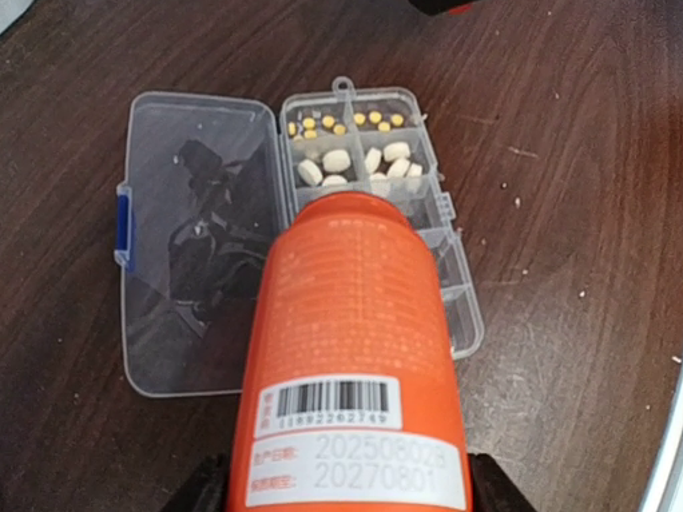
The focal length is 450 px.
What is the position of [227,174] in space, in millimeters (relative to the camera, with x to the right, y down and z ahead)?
(-52, -37, 198)

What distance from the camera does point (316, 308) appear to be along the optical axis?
0.299 feet

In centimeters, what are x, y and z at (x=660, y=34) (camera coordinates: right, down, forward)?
(27.4, -18.9, 28.6)

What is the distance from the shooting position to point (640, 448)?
0.167m

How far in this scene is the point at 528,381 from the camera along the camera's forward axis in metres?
0.177

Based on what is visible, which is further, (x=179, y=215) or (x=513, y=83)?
(x=513, y=83)

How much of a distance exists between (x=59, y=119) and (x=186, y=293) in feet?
0.435

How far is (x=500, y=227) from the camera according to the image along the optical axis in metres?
0.203

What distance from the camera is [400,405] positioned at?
0.076 meters

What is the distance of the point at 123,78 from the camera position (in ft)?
0.727

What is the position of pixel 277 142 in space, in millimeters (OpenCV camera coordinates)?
(-29, -52, 199)

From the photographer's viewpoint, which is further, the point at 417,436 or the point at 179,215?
the point at 179,215

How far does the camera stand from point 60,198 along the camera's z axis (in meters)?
0.192

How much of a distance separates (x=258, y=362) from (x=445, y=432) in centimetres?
4.0

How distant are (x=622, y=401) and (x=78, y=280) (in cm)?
25.5

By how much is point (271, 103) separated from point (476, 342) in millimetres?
151

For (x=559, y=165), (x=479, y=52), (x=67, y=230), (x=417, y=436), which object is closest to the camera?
(x=417, y=436)

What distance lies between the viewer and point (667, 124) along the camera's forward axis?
24.4cm

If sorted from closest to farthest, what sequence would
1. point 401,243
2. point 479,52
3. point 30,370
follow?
point 401,243, point 30,370, point 479,52

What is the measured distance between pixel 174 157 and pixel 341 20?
0.134 meters

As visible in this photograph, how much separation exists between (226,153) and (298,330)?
136mm

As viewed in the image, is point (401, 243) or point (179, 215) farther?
point (179, 215)

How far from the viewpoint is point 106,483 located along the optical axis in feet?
0.488
